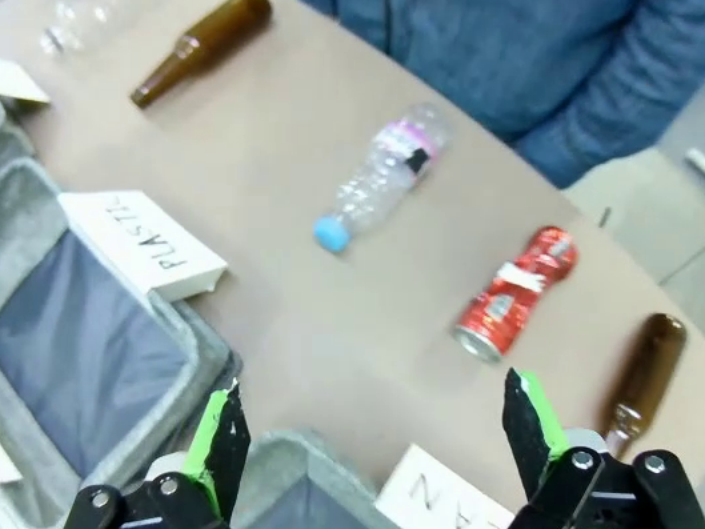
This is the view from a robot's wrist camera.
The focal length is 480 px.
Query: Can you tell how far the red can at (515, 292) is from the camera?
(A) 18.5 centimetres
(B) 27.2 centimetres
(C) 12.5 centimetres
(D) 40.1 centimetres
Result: (D) 40.1 centimetres
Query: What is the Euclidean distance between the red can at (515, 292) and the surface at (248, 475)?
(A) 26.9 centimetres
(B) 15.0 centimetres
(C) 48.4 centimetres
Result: (A) 26.9 centimetres
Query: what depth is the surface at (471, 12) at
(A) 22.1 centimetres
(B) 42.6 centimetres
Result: (B) 42.6 centimetres
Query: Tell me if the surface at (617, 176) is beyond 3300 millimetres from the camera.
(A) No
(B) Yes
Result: (A) No
